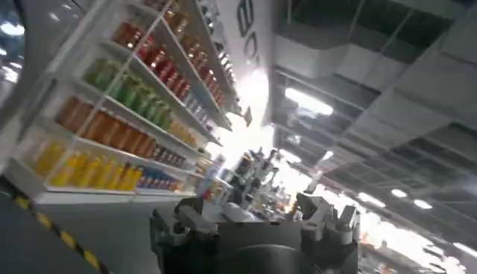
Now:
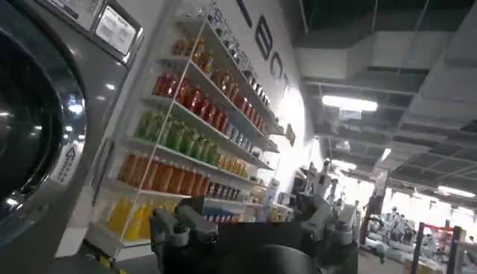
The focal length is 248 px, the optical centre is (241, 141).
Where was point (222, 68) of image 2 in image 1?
[194, 34]
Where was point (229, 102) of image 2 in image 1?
[194, 70]
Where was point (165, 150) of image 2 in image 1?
[113, 103]
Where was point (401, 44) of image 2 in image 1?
[366, 61]
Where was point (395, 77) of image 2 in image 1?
[353, 90]
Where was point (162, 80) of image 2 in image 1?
[126, 28]
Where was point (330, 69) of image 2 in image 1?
[300, 65]
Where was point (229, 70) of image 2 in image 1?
[200, 38]
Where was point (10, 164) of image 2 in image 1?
out of view
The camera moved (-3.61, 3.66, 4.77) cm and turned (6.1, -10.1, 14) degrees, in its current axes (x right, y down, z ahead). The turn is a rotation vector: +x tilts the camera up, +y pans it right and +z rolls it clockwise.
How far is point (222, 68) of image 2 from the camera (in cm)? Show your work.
In image 1: (194, 34)
Lens distortion: small
Corrected for the turn = (194, 34) rotated by (-6.1, 10.1, -14) degrees = (219, 74)
Parallax in y = 74 - 68 = 6 px, too small to triangulate
Depth ≈ 225.8 cm
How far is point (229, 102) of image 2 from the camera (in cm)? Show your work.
In image 1: (194, 70)
Lens distortion: small
Corrected for the turn = (194, 70) rotated by (-6.1, 10.1, -14) degrees = (227, 106)
Parallax in y = 106 - 102 = 4 px, too small to triangulate
Depth ≈ 226.6 cm
